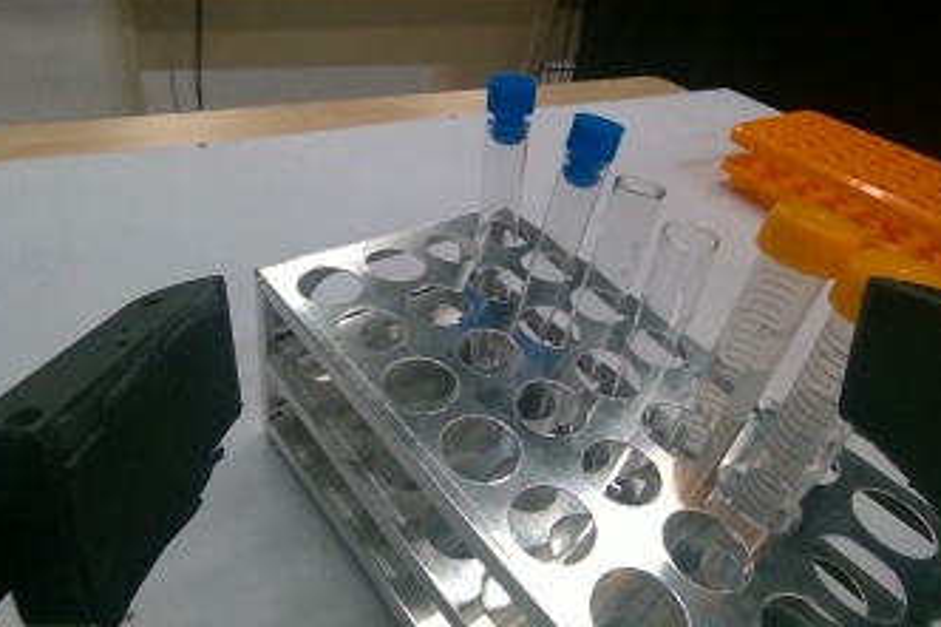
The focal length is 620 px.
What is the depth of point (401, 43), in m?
1.717
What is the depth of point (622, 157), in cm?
49.8
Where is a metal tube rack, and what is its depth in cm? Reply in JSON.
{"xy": [505, 466], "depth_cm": 14.0}
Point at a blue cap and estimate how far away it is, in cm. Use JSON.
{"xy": [596, 134], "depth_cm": 18.2}
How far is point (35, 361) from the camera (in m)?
0.232
